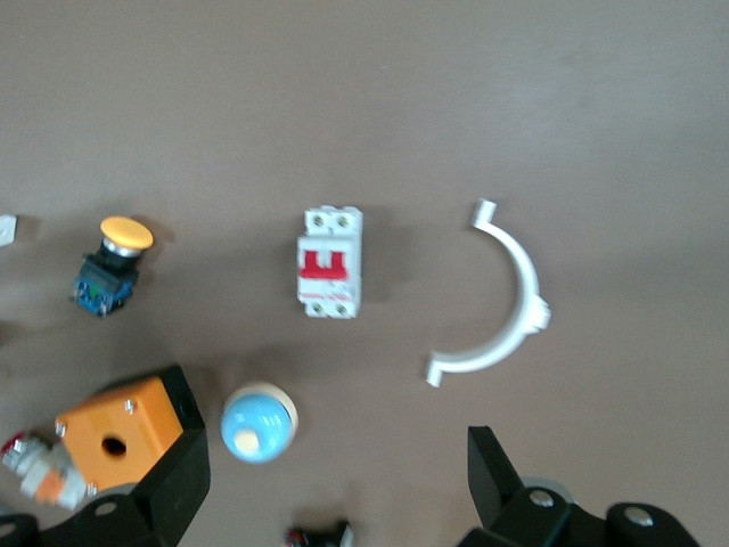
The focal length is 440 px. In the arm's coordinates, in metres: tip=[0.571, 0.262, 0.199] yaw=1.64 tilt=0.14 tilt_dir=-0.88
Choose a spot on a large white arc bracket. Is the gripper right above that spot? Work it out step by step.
Large white arc bracket: at (530, 316)
Where the gripper would land: (380, 298)
Gap right in the picture ≈ 0.116 m
Gap up in the picture ≈ -0.008 m
Picture right, in the arm's axes = (cos(yaw), sin(yaw)) = (cos(1.64), sin(1.64)) = (-0.069, 0.998)
Picture up, in the arm's axes = (-sin(yaw), cos(yaw)) = (-0.998, -0.069)
Move = gap right × picture right + gap up × picture up = 0.116 × (-0.069, 0.998) + (-0.008) × (-0.998, -0.069) = (0.000, 0.116) m
Target = tip + move = (0.571, 0.262) + (0.000, 0.116) = (0.571, 0.378) m
Distance to move = √(0.000² + 0.116²) = 0.116 m
Lined up (within 0.02 m)? 0.116 ≥ 0.02, so no
